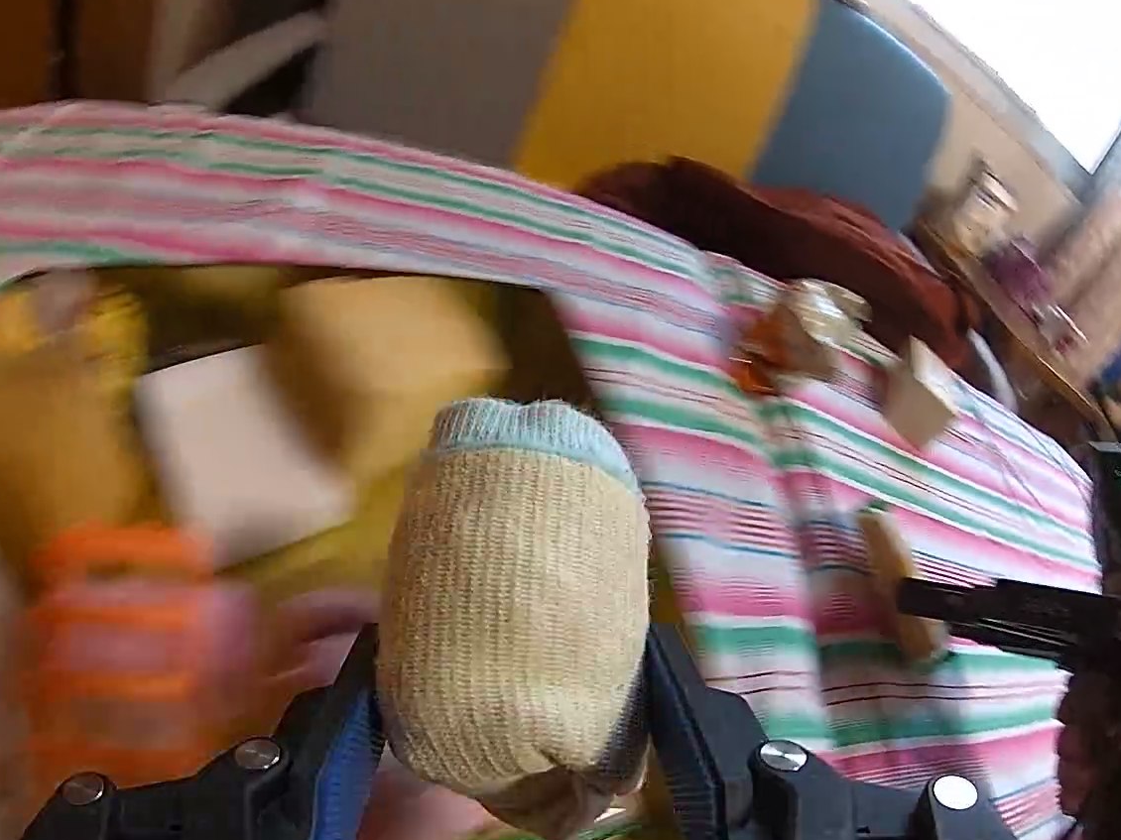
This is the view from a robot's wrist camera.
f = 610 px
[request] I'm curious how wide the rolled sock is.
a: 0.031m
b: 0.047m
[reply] b
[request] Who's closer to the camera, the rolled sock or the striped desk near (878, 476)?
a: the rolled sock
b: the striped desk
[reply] a
